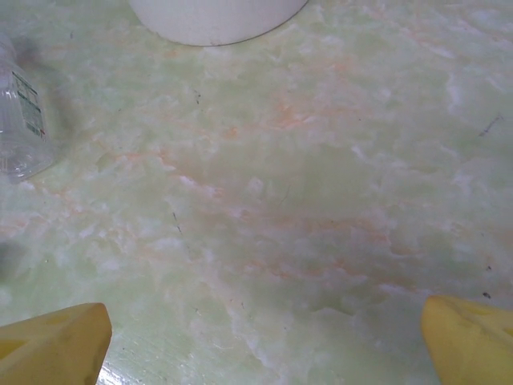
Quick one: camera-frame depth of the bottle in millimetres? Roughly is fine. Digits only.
267
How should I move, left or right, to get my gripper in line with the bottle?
left
